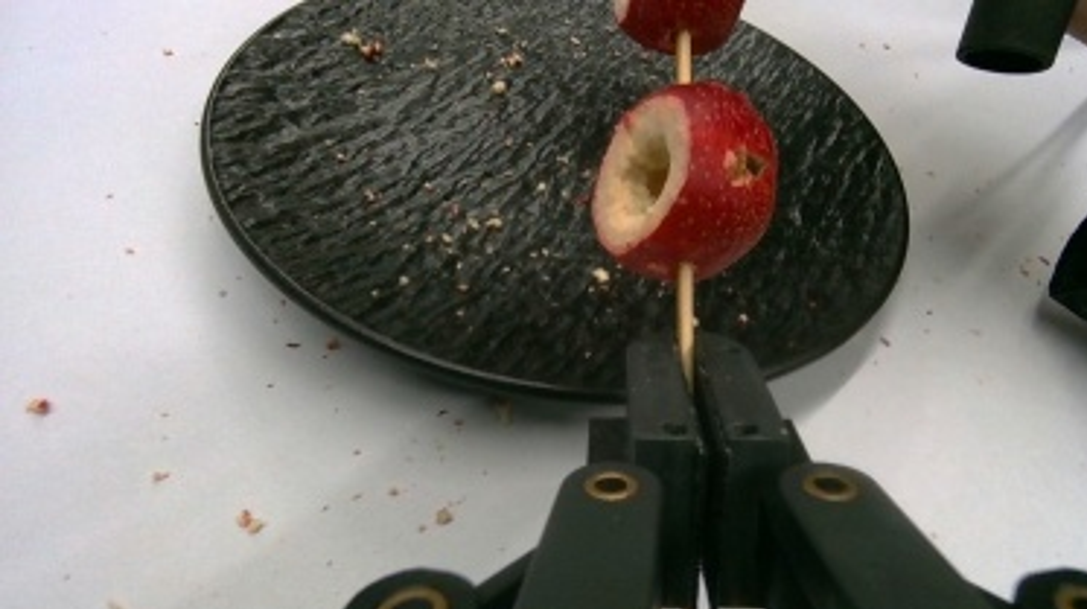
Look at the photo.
Out of the dark plate and the fruit located at (683, 196), which one is the farther away? Answer: the dark plate
To pick up the fruit located at (683, 196), how wide is it across? Answer: 27mm
